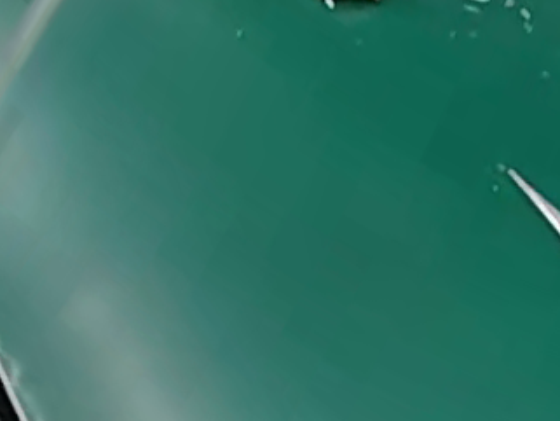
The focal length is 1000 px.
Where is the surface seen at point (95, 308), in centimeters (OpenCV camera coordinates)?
(-13.3, 7.1, 74.0)

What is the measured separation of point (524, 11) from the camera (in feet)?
1.468

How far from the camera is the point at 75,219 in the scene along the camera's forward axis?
73.8 centimetres

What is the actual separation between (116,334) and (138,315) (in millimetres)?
25

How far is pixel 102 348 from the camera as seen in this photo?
0.740 m

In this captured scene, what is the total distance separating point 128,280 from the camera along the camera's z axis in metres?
0.722

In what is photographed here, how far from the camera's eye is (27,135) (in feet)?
2.444

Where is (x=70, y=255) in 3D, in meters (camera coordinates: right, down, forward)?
(-0.151, 0.033, 0.743)

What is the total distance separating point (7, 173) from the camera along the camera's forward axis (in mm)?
760

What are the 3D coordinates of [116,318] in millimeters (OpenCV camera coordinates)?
(-117, 78, 732)

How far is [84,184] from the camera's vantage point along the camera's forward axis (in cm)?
72.8

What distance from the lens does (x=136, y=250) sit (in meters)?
0.718

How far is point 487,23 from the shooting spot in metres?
0.451
